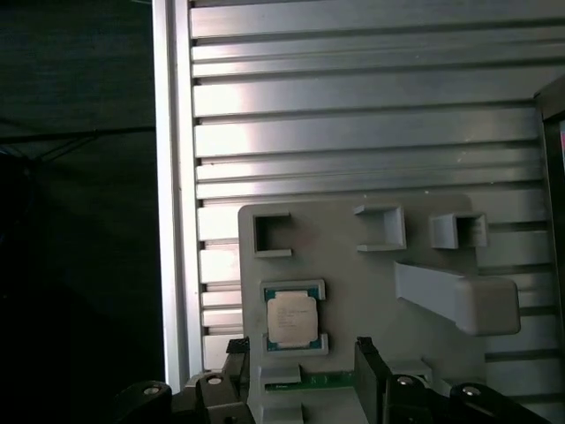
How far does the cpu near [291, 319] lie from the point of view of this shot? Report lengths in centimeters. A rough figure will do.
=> That's 30 cm.
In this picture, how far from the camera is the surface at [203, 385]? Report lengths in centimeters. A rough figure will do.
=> About 11 cm from the camera.
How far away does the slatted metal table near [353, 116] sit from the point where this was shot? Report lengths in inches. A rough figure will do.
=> It's roughly 13 in from the lens.
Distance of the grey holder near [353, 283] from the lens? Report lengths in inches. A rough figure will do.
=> Roughly 13 in.
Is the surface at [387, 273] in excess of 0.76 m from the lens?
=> No
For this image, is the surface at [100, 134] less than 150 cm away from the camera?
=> Yes
